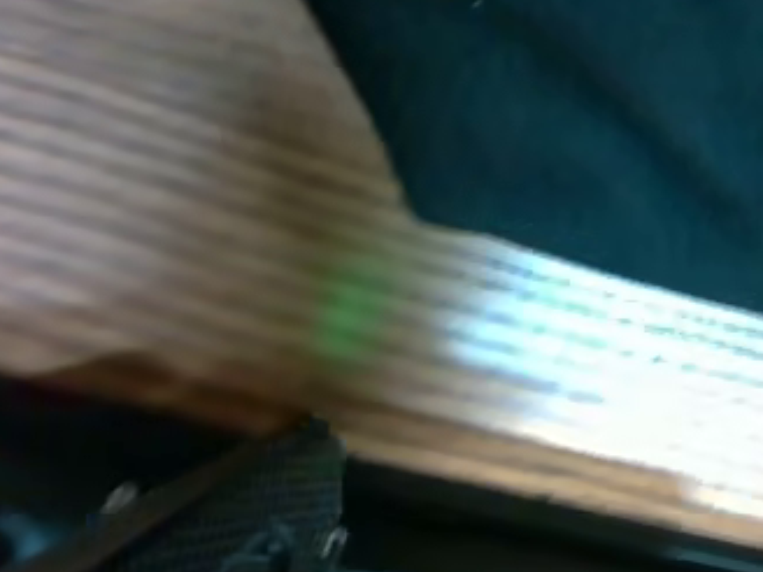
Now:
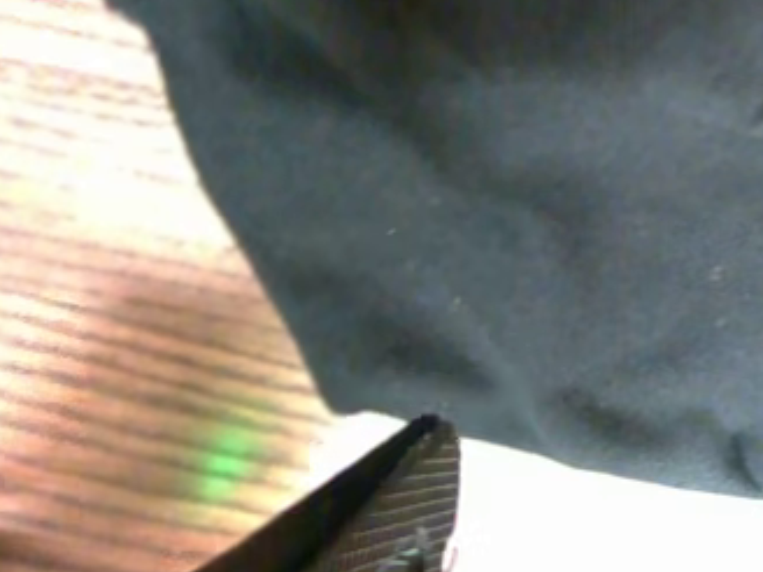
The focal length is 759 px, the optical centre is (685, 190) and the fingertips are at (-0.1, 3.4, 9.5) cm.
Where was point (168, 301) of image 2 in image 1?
[254, 94]
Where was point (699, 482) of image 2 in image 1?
out of view
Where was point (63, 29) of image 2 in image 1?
out of view
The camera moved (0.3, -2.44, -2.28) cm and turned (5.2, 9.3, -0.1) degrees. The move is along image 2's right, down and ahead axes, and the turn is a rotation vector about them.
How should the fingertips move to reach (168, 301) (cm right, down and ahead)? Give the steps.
Same point in image 1: (254, 94)
Lens distortion: small
With the camera's turn undone = (254, 94) rotated by (-5.2, -9.3, 0.1) degrees = (77, 156)
Disparity in y = 156 - 301 = -145 px
Pixels from centre = 156 - 190 = -34 px
Depth = (focal length * move down - pixels from centre * move ahead) / disparity = (759 * (-2.44) - (-34) * (-2.28)) / (-145) = (-1851.96 - 77.52) / (-145) = -1929.48 / (-145) = 13.3 cm
Right of the camera ~ -9.2 cm
Down from the camera ~ 2.0 cm
Offset = (right, down, depth) - fingertips = (-9.2, 2.0, 13.3) - (-0.1, 3.4, 9.5) = (-9.1, -1.4, 3.8) cm
Between the fingers? no
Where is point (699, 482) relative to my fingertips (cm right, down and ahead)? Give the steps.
Same point in image 1: out of view, so can't triangulate
Depth by eye ~ 16.7 cm
Right of the camera = (x - centre x) * depth / focal length = (699 - 685) * 16.7 / 759 = 0.3 cm
Down from the camera = (y - centre y) * depth / focal length = (482 - 190) * 16.7 / 759 = 6.4 cm
Offset = (right, down, depth) - fingertips = (0.3, 6.4, 16.7) - (-0.1, 3.4, 9.5) = (0.4, 3.0, 7.2) cm
Between the fingers? no
